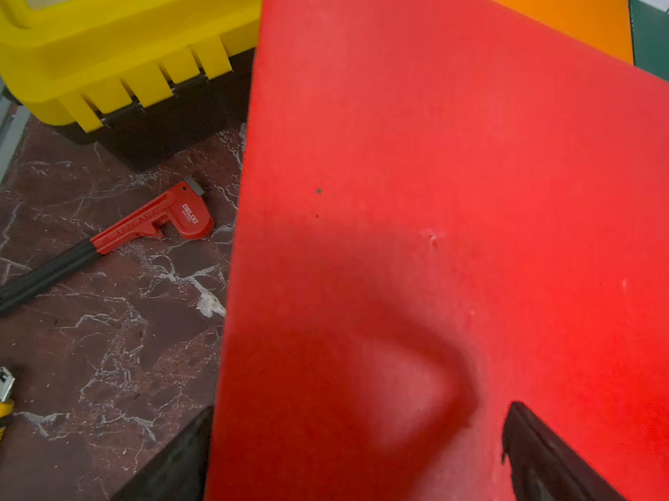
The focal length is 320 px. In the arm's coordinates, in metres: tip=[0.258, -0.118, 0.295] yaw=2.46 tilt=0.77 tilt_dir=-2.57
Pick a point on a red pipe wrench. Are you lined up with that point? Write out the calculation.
Red pipe wrench: pixel (144, 225)
Going straight down, the gripper lands at: (364, 416)
Error right in the image ≈ -0.157 m
Error up in the image ≈ 0.121 m
Image right, in the arm's axes = (cos(yaw), sin(yaw)) = (cos(2.46), sin(2.46)) = (-0.777, 0.630)
Image up, in the arm's axes = (-sin(yaw), cos(yaw)) = (-0.630, -0.777)
Move = error right × image right + error up × image up = -0.157 × (-0.777, 0.630) + 0.121 × (-0.630, -0.777) = (0.046, -0.193) m
Goal = tip + move = (0.258, -0.118) + (0.046, -0.193) = (0.304, -0.311) m
Length of the move = √(0.046² + (-0.193)²) = 0.198 m
Lined up (within 0.02 m)? 0.198 ≥ 0.02, so no
